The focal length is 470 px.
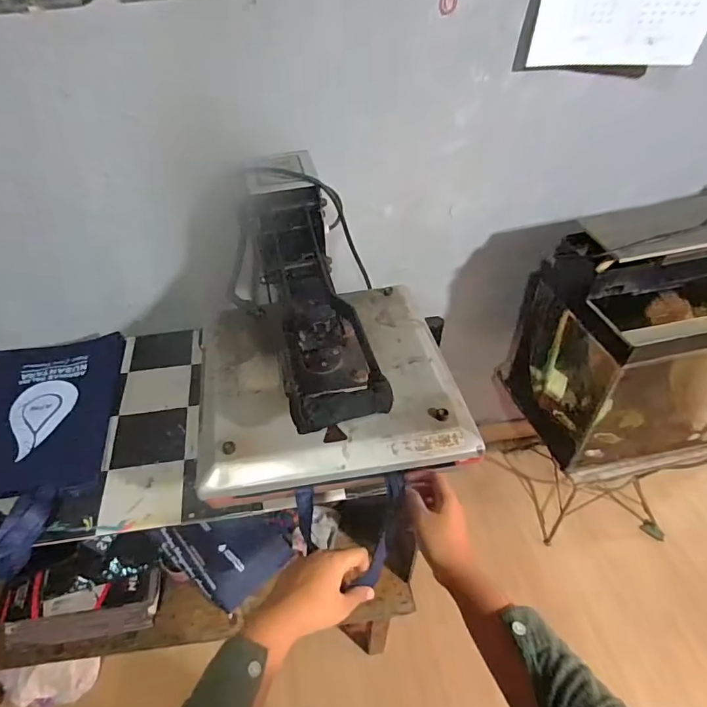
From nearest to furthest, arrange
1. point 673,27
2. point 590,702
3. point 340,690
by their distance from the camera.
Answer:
1. point 590,702
2. point 673,27
3. point 340,690

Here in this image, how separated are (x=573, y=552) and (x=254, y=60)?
5.343 feet

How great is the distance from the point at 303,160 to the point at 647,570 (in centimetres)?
156.4

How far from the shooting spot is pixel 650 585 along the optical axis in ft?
4.905

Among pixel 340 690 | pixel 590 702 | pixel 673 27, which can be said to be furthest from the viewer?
pixel 340 690

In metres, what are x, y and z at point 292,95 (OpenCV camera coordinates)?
(-0.133, -0.532, 0.989)

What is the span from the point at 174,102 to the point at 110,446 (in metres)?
0.712

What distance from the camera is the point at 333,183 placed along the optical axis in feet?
3.615

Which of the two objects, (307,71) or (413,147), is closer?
(307,71)

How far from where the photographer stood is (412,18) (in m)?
0.917

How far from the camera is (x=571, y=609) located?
1.477m

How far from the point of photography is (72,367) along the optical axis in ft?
3.289

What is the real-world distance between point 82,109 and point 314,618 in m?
1.039

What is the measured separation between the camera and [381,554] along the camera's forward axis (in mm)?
551

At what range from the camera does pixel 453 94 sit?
39.66 inches

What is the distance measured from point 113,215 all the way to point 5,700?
1.329 m

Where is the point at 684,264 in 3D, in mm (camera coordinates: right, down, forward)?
(839, -223, 1308)

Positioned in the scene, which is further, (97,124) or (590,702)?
(97,124)

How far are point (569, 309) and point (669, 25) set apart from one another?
1.695ft

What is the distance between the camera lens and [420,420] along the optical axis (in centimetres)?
64.2

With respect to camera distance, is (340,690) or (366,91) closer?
(366,91)

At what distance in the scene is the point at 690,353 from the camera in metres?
1.091

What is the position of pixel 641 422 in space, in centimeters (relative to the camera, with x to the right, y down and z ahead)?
(70.2, 17.6, 123.2)
